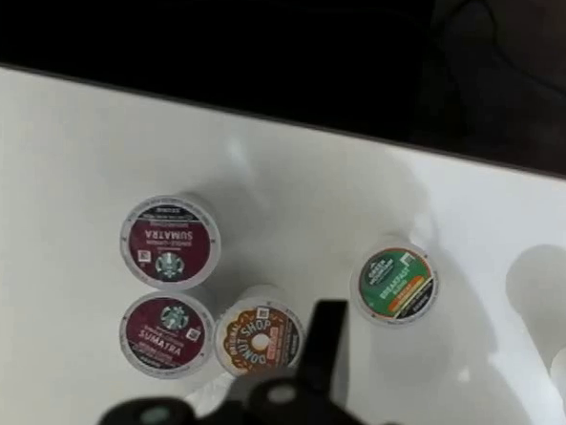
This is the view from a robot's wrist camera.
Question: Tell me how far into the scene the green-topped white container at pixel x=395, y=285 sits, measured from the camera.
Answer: The depth is 37.7 centimeters.

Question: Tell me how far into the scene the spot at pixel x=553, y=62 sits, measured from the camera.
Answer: The depth is 126.4 centimeters.

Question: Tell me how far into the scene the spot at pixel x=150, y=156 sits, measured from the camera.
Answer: The depth is 41.1 centimeters.

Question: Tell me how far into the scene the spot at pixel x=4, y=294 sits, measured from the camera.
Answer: The depth is 42.9 centimeters.

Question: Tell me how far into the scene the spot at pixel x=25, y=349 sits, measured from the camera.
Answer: The depth is 43.5 centimeters.

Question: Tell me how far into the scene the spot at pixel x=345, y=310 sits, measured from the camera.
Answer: The depth is 15.1 centimeters.

